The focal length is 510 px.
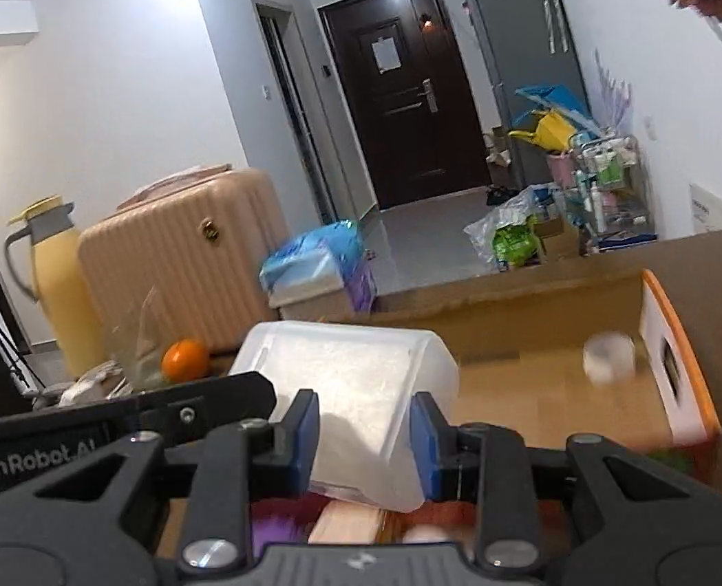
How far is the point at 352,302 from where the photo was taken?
631mm

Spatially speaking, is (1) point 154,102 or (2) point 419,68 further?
(2) point 419,68

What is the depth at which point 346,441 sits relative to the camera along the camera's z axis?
0.145 metres

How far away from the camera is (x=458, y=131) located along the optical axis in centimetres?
456.7

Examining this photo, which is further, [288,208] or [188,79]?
[288,208]

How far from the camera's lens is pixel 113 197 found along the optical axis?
121.95 inches

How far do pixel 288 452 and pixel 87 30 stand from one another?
3.603 m

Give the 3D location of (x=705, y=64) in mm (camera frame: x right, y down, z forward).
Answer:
(868, -572, 978)

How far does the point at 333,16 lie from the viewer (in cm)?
438.5

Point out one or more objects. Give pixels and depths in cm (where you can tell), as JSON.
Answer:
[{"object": "small white jar", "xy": [608, 360], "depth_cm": 38.6}, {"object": "translucent white plastic box", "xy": [349, 365], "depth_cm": 16.2}, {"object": "beige block", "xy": [349, 527], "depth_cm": 29.5}, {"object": "purple lid", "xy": [273, 530]}, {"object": "orange cardboard carton", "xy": [679, 358], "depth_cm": 29.5}, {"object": "yellow thermos", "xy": [60, 283], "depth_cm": 73.7}]

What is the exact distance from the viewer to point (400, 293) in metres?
0.730

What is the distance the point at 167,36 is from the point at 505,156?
2.615m

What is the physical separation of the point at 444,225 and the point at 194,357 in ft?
11.597

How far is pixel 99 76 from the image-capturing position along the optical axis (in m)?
2.801

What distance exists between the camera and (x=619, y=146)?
71.18 inches

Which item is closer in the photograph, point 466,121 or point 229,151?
point 229,151

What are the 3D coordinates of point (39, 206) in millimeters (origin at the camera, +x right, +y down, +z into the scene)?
(-544, -144, 736)

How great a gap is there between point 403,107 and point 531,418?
181.16 inches
